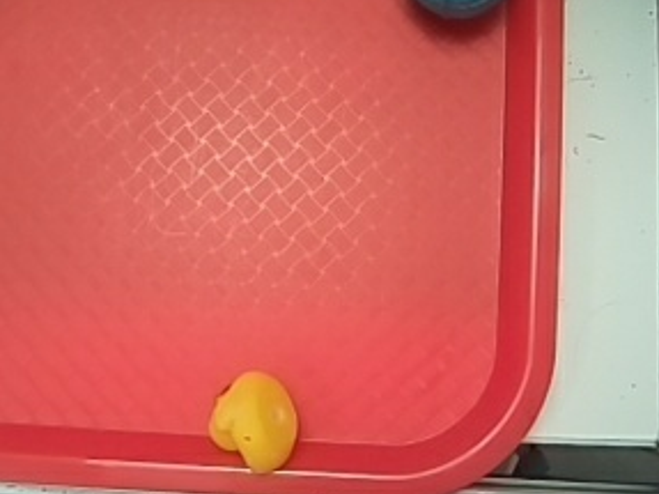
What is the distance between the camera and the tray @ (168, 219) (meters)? Roughly 0.29 meters.
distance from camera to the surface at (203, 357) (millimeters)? Looks like 287 millimeters.
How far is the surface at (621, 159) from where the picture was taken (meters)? Its depth is about 0.30 meters.
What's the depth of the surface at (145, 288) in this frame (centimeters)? It's 29 centimeters away.
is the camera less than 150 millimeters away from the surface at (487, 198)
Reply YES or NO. NO.
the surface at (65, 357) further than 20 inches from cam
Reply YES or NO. NO.
